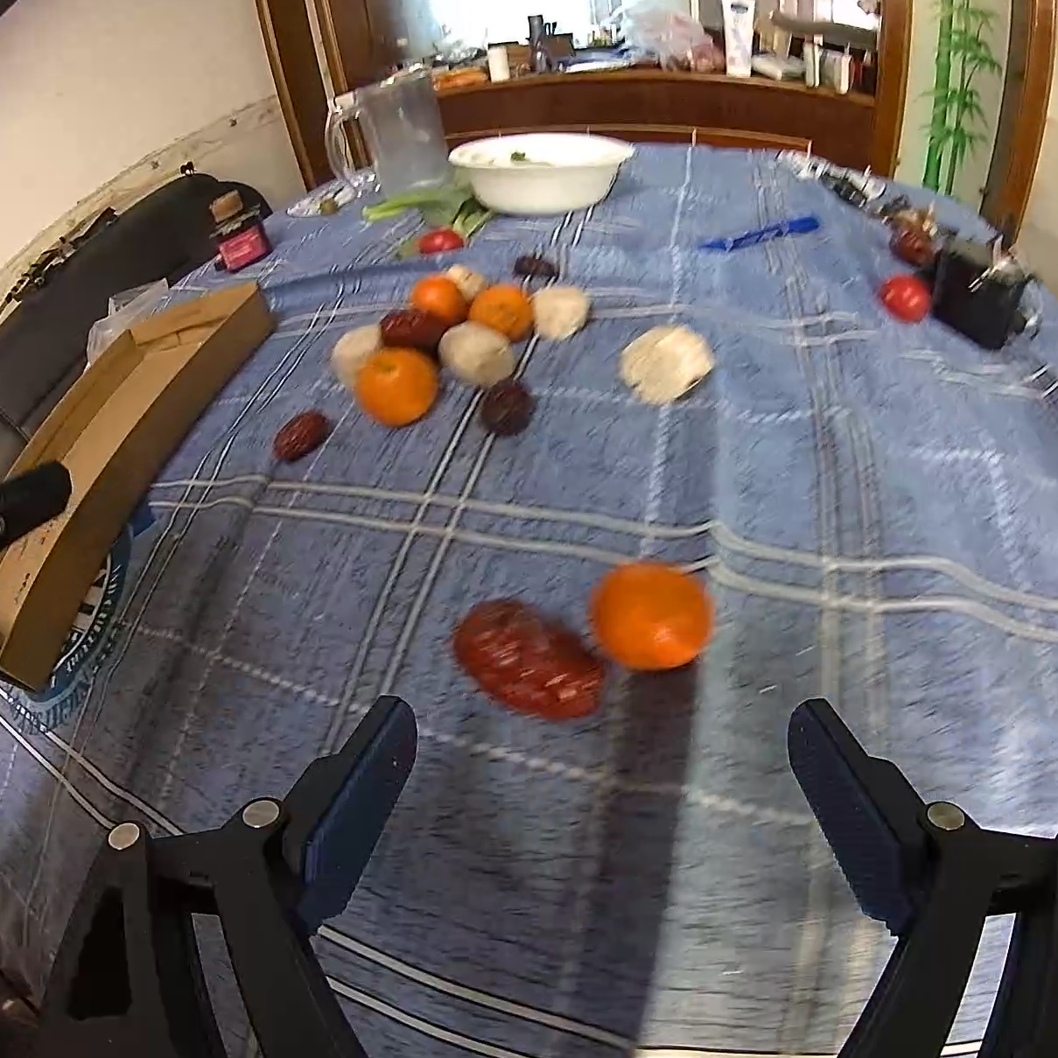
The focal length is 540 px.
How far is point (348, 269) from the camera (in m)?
0.322
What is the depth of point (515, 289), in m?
0.246
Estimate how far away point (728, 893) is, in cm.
11.6
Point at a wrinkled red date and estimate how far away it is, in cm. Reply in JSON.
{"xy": [530, 660], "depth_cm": 14.1}
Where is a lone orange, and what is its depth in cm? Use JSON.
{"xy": [652, 614], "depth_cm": 13.8}
